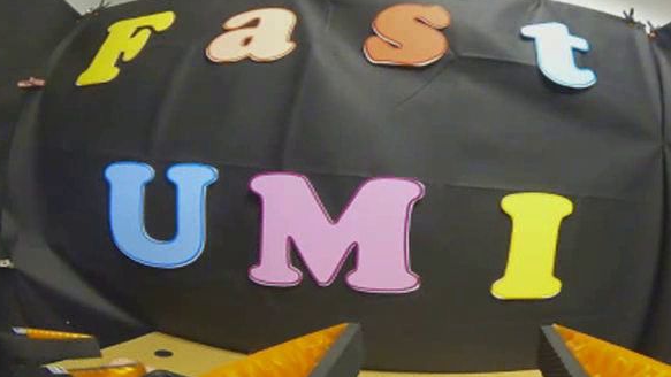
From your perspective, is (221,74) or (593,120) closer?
(593,120)

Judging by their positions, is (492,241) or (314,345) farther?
(492,241)

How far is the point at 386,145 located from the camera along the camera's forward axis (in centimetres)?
73.6

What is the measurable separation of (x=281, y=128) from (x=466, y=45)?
0.486m

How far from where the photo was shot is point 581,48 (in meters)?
0.684

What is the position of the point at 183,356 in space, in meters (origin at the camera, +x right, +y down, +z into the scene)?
(-0.483, 0.491, 0.774)

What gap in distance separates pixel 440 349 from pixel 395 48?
80.3cm

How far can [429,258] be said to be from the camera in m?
0.700

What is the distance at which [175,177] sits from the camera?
82.0 centimetres

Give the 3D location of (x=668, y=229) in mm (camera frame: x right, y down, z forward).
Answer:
(824, 106, 571)

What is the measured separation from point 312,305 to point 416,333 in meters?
0.243

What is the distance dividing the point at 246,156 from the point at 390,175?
1.113 ft

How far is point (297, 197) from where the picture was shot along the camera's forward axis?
759 millimetres

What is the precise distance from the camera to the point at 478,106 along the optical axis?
71.0cm

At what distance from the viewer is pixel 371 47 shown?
2.527 ft

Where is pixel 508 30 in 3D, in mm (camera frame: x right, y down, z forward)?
(396, -476, 722)

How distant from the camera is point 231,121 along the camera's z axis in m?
0.806

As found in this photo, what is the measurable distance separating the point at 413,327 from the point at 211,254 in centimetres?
51.7

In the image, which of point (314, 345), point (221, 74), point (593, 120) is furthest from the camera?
point (221, 74)

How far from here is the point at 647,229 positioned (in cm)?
59.9

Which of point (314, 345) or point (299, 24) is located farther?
point (299, 24)

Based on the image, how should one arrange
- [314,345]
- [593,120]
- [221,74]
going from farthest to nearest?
1. [221,74]
2. [593,120]
3. [314,345]

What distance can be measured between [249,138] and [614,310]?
1.016 m
